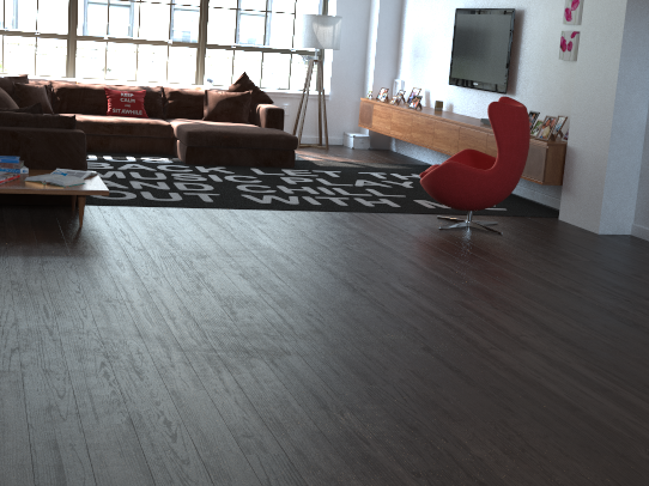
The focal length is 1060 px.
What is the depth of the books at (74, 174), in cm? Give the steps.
Edges: (52, 173), (95, 175)
Actual span ~ 30.8 cm
Span in pixels = sqrt((95 - 52)**2 + (175 - 173)**2) = 43 px
Distance = focal length * actual span / span in pixels = 1060 * 30.8 / 43 = 759.3 cm
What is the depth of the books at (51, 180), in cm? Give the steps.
Edges: (28, 176), (84, 181)
Actual span ~ 37.8 cm
Span in pixels = sqrt((84 - 28)**2 + (181 - 176)**2) = 56 px
Distance = focal length * actual span / span in pixels = 1060 * 37.8 / 56 = 715.5 cm
